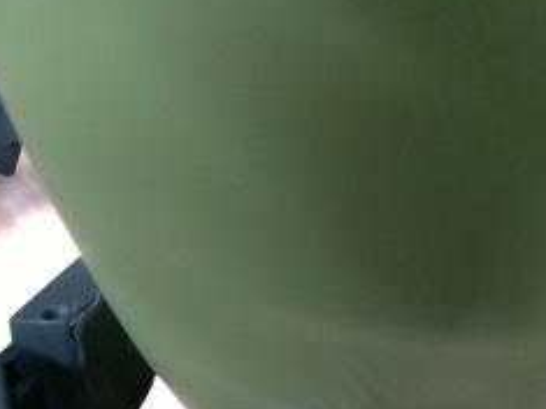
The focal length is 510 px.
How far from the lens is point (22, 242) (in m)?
0.286

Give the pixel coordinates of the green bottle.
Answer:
[363,166]

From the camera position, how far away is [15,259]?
280mm

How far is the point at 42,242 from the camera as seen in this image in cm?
28.3

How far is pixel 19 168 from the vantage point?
0.331 m
